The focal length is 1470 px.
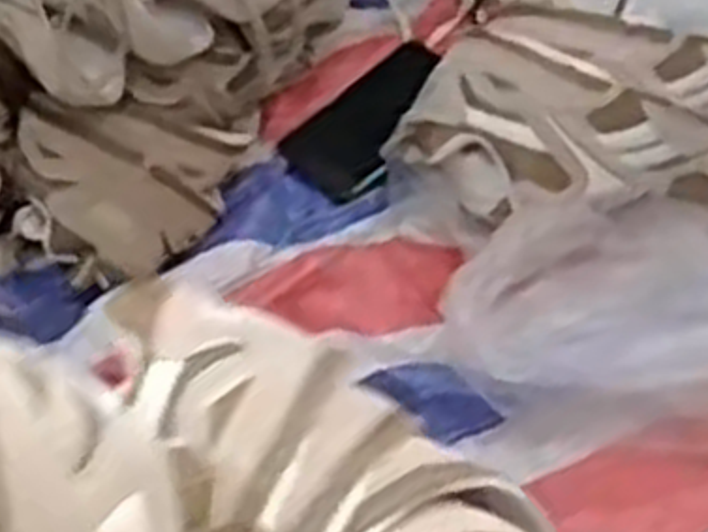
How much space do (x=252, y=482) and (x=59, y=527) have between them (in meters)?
0.072

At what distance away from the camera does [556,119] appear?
98.5 cm

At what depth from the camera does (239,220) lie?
104.2 centimetres

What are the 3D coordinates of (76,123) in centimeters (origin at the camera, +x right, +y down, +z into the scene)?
(-18.6, -9.6, 97.6)

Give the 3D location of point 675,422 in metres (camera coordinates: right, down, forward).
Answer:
(0.209, 0.102, 0.991)

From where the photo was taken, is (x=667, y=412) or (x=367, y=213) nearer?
(x=667, y=412)

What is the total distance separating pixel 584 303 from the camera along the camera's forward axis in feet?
3.405

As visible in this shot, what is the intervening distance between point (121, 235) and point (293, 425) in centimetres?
48.8

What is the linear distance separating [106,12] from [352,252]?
243 mm

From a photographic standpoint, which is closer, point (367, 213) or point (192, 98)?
point (192, 98)

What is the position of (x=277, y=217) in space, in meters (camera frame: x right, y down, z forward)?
(-0.057, -0.036, 1.077)

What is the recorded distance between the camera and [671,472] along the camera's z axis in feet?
3.278

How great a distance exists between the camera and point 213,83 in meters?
1.003

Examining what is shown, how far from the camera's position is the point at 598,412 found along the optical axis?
0.970 meters

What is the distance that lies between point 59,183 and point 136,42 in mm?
117

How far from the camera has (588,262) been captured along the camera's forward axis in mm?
1061

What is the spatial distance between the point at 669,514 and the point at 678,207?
21.3 cm

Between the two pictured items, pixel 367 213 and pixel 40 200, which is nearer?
pixel 40 200

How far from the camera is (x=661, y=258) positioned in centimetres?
105.3

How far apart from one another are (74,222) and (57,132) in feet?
0.204

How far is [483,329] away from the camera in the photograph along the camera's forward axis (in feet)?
3.032
